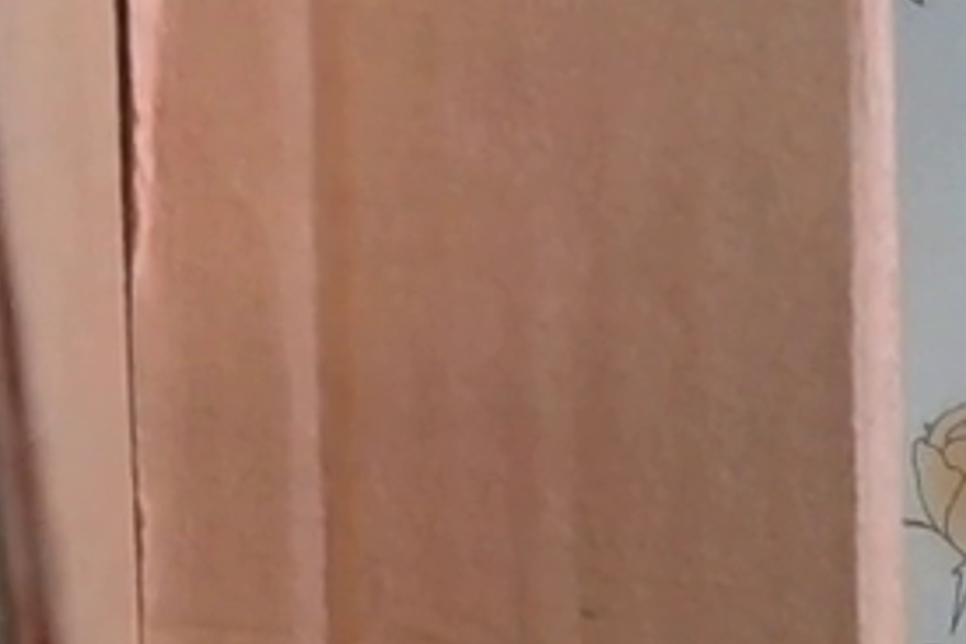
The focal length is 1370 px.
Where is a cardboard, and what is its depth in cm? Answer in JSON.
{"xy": [463, 404], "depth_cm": 6.6}
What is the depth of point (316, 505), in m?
0.066
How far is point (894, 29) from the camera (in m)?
0.169
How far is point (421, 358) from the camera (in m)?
0.066
